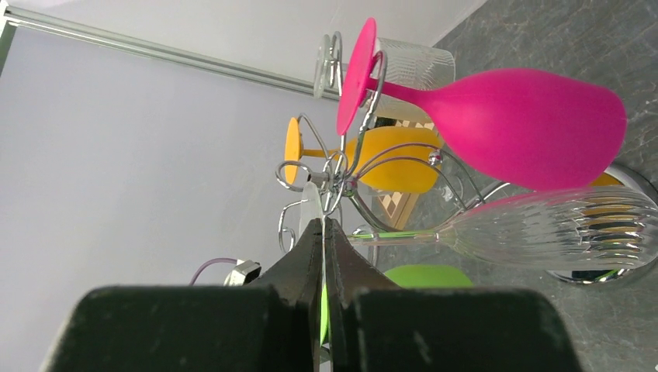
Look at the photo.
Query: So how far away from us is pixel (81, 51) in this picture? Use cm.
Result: In this image, the depth of pixel (81, 51) is roughly 82.3 cm.
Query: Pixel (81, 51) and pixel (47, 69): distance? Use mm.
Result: The segment joining pixel (81, 51) and pixel (47, 69) has a length of 86 mm.
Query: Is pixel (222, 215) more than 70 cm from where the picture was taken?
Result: Yes
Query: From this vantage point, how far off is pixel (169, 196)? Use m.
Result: Pixel (169, 196) sits 0.837 m from the camera.
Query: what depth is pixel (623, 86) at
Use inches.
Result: From the viewpoint of this photo, pixel (623, 86) is 14.7 in away.
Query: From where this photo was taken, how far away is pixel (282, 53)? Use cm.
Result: From where the picture was taken, pixel (282, 53) is about 86.0 cm away.
